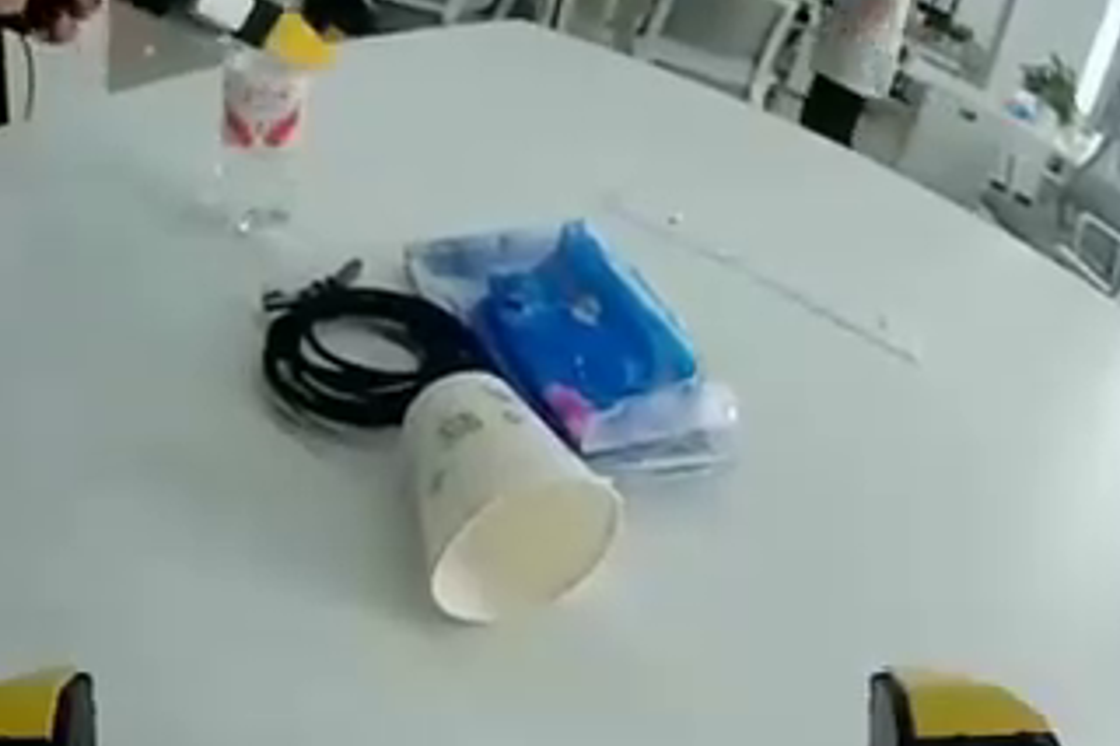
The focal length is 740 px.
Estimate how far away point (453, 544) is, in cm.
24.7
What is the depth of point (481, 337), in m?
0.402
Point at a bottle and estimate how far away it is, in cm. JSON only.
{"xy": [264, 96], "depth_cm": 41.0}
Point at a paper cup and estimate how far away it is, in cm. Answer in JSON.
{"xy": [519, 520], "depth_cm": 25.0}
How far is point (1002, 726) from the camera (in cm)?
7.8
